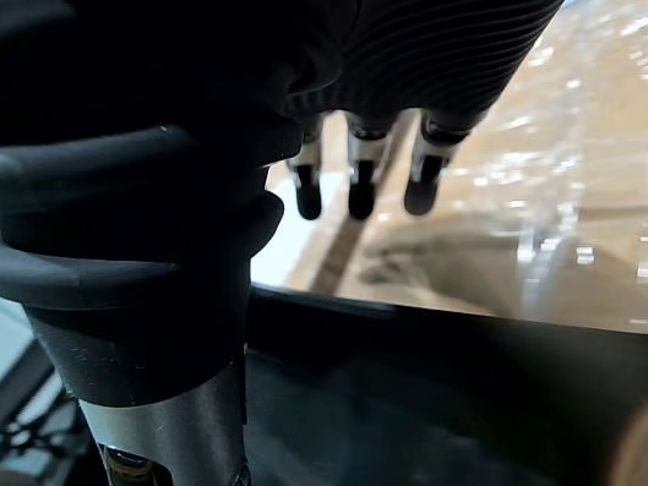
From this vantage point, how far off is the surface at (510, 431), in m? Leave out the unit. 0.12
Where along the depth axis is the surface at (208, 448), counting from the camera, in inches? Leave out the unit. 3
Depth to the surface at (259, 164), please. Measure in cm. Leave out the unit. 6
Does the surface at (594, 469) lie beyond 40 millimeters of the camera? Yes
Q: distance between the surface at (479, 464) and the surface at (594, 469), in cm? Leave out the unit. 3
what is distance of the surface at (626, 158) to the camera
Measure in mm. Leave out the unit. 145
